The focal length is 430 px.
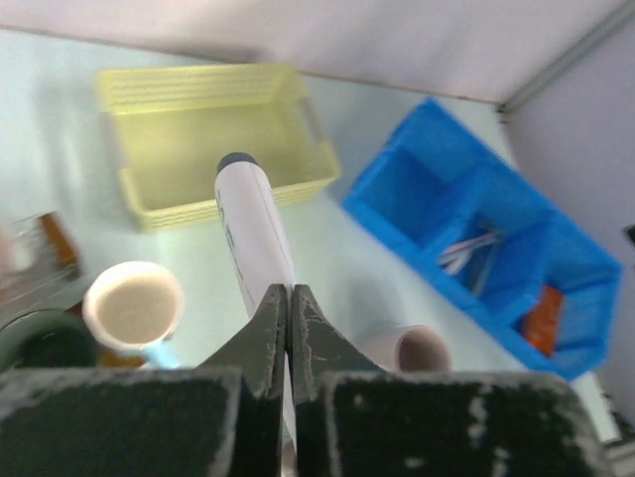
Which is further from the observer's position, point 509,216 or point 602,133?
point 602,133

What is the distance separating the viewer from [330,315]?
0.625 m

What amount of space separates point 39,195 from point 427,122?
607mm

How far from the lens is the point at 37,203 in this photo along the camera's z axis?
0.517m

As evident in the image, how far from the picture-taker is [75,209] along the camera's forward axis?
0.534 metres

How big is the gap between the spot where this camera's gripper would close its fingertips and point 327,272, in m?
0.503

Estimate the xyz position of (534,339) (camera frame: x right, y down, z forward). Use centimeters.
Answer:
(36.4, 17.0, 73.2)

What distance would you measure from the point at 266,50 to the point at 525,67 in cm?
56.5

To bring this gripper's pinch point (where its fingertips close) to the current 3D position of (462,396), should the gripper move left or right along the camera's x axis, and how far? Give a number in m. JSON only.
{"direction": "right", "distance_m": 0.020}

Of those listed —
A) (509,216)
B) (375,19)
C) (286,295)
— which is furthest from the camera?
(509,216)

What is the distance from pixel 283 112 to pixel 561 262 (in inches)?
22.51

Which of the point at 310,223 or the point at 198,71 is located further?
the point at 310,223

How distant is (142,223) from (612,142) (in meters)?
0.867

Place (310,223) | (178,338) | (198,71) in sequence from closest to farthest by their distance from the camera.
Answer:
(178,338) → (198,71) → (310,223)

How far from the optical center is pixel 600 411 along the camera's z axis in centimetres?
78.3

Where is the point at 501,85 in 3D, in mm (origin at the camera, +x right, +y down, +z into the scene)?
(412, -342, 975)

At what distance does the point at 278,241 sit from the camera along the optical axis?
0.174 metres

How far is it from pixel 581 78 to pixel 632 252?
366 mm

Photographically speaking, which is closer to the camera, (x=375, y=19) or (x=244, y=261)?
(x=244, y=261)

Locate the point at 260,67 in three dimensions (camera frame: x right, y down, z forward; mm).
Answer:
(-88, -262, 649)

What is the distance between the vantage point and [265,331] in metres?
0.097

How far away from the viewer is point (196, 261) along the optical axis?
1.883 ft

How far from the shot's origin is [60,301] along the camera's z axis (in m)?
0.486

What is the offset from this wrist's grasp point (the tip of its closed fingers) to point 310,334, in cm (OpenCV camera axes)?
(0.7, 0.2, -5.4)

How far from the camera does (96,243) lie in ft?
1.733

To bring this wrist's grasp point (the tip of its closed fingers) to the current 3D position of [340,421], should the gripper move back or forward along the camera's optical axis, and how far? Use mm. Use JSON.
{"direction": "back", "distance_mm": 116}

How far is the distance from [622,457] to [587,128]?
612 millimetres
